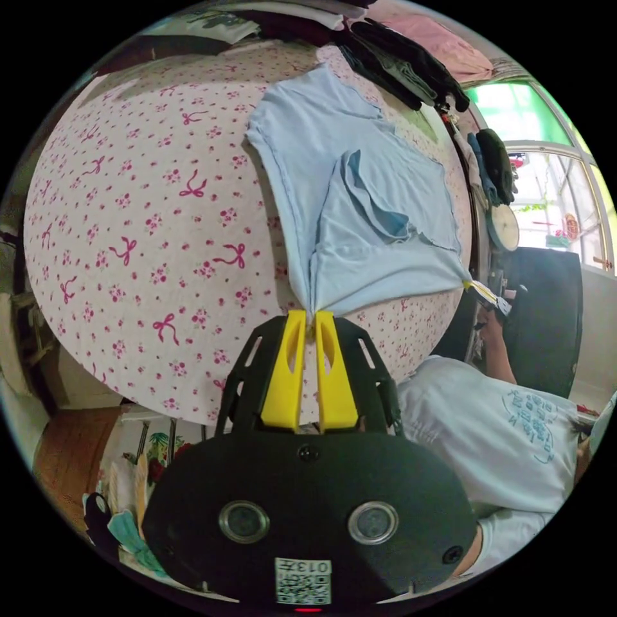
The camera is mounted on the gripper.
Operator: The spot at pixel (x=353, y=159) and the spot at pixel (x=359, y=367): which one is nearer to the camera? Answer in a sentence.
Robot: For the spot at pixel (x=353, y=159) versus the spot at pixel (x=359, y=367), closer to the camera is the spot at pixel (x=359, y=367).
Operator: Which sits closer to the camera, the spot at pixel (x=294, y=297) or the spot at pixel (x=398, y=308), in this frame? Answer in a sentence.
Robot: Of the spot at pixel (x=294, y=297) and the spot at pixel (x=398, y=308), nearest the camera position is the spot at pixel (x=294, y=297).
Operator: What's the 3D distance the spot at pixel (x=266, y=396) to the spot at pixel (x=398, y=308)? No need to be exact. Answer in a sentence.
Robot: The segment joining the spot at pixel (x=266, y=396) and the spot at pixel (x=398, y=308) has a length of 11 inches.
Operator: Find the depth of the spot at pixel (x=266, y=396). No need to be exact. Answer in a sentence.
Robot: The range from the camera to the spot at pixel (x=266, y=396) is 3 inches.
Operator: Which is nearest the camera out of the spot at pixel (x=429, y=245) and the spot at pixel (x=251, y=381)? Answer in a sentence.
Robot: In the comparison between the spot at pixel (x=429, y=245) and the spot at pixel (x=251, y=381), the closer to the camera is the spot at pixel (x=251, y=381).
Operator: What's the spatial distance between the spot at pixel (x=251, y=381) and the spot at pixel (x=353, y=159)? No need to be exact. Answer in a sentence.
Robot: Between the spot at pixel (x=251, y=381) and the spot at pixel (x=353, y=159), the distance is 11 inches.
